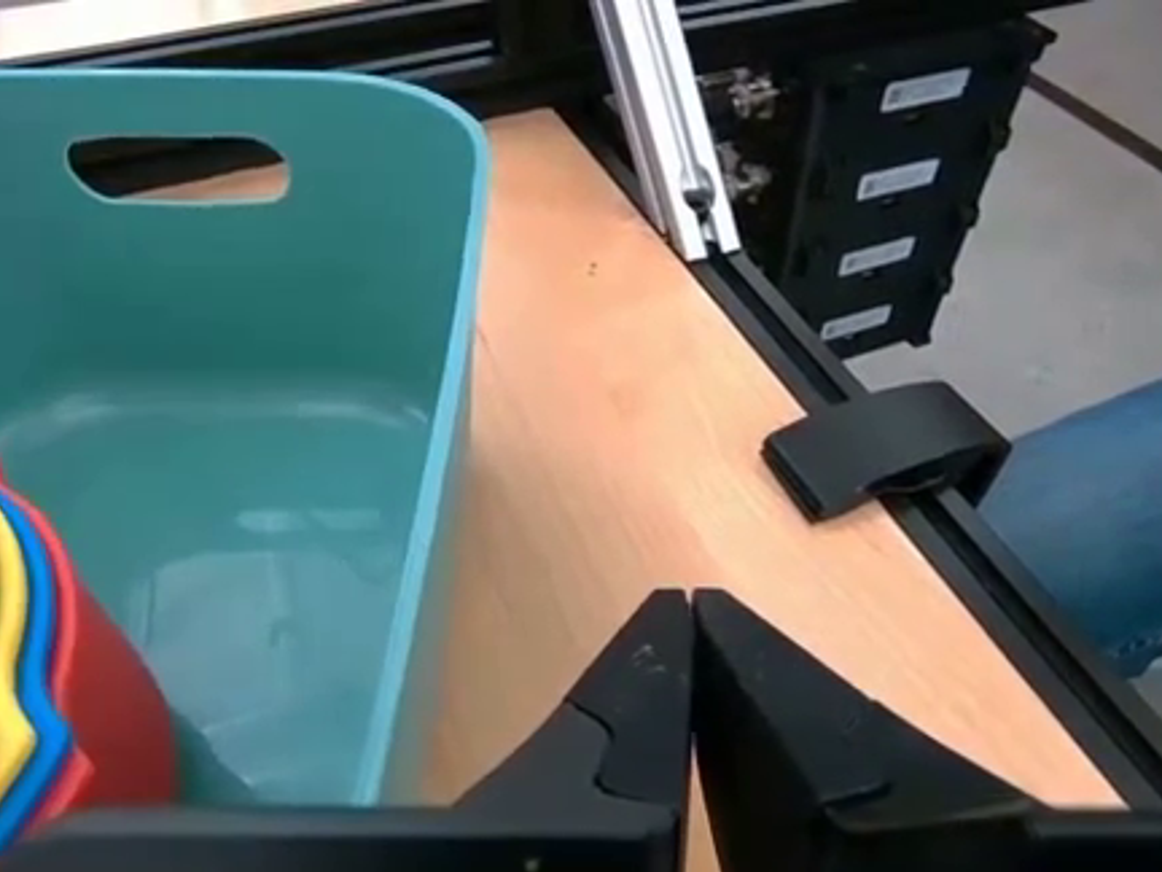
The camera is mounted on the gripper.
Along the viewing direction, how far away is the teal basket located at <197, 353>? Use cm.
The depth is 22.2 cm.
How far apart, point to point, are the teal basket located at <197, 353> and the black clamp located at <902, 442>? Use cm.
Approximately 17.8 cm.
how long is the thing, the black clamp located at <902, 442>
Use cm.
Approximately 5.9 cm.
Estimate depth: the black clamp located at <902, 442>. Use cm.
Looks like 21.1 cm.
